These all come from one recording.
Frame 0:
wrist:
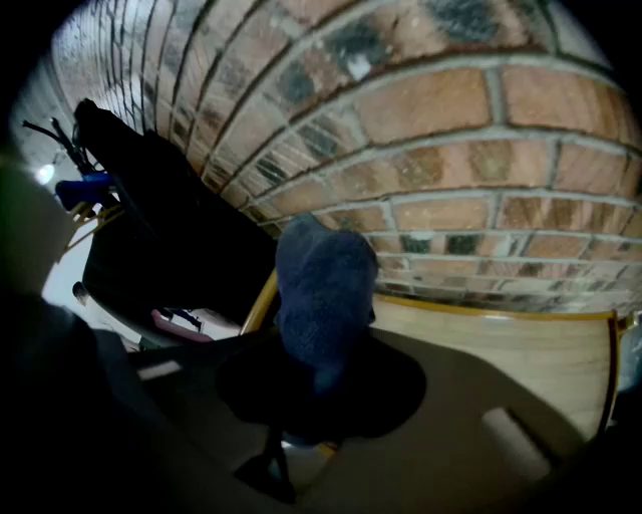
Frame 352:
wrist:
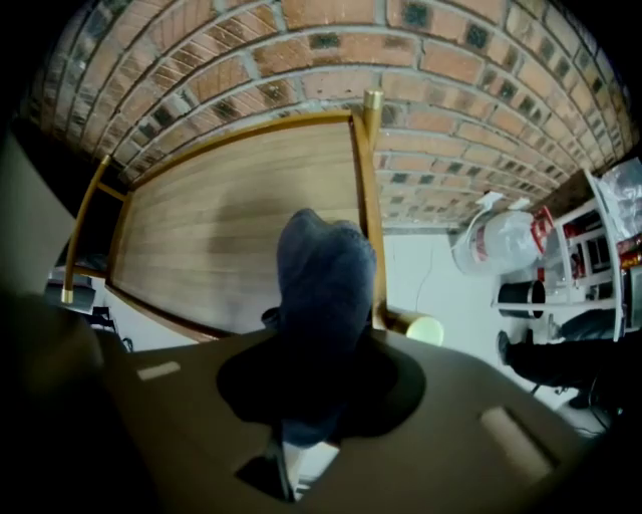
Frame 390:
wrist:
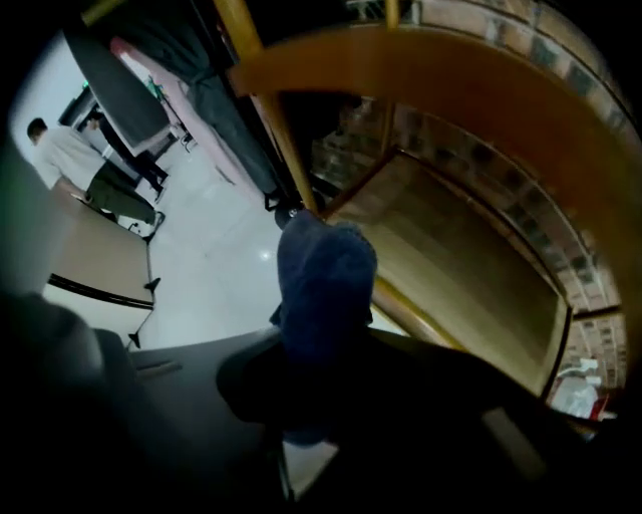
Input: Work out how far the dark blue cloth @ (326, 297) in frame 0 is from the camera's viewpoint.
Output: Roughly 7.1 cm.
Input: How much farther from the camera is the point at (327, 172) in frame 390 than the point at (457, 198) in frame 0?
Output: 57.7 cm.
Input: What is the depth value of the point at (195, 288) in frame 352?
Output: Roughly 14.5 cm.
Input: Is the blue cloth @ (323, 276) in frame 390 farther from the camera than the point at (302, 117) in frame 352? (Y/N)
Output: N.
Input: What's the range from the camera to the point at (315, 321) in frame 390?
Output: Roughly 7.2 cm.
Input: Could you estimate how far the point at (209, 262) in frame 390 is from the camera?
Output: Roughly 84.9 cm.
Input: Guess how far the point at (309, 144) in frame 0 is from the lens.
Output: Roughly 14.7 cm.
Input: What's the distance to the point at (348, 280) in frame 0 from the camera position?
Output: Roughly 7.4 cm.
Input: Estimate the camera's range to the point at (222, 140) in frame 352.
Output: Roughly 18.9 cm.
